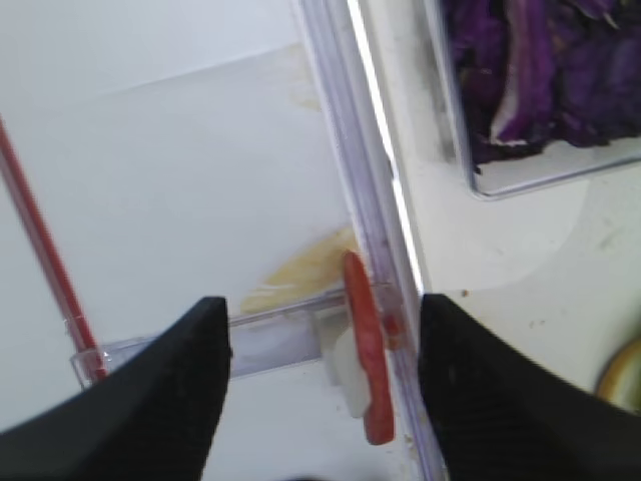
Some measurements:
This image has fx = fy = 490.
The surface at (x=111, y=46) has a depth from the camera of 231 mm.
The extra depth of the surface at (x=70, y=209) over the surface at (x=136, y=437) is 186 mm.
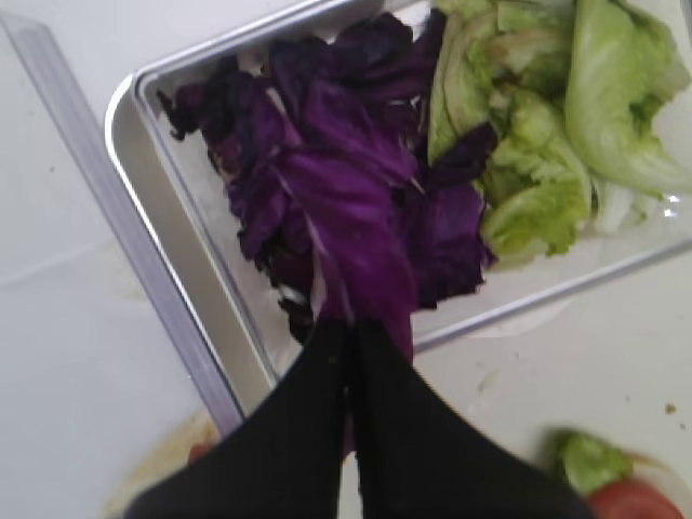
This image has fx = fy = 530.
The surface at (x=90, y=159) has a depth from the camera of 228 mm.
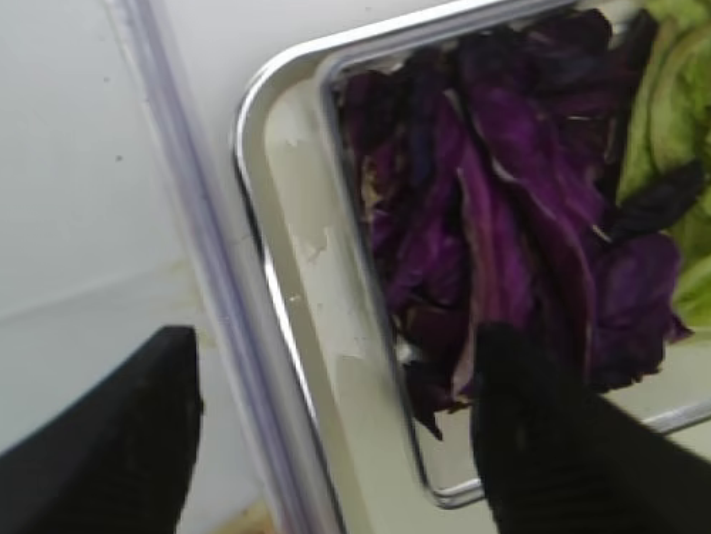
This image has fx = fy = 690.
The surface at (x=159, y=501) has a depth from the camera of 99 mm.
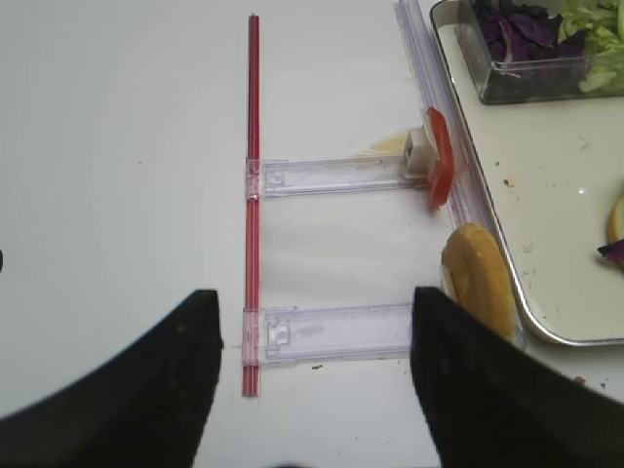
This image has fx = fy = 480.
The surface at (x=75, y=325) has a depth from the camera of 341 mm.
